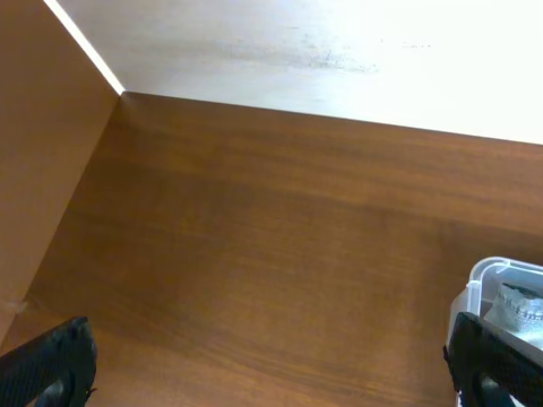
Is the point at 368,297 less than 30 cm away from where the picture was taken?
A: No
B: Yes
Answer: A
Taking depth into account, what's the distance between the point at 431,389 and the point at 365,254?
A: 29.2 cm
B: 18.8 cm
Answer: B
Along the viewing direction, how far away is the point at 95,60?
A: 31.8 cm
B: 65.4 cm
Answer: B
Please tell me the depth of the point at 240,280 as seen from the camera.
A: 54.8 cm
B: 262.6 cm
C: 120.0 cm
D: 25.0 cm
Answer: A
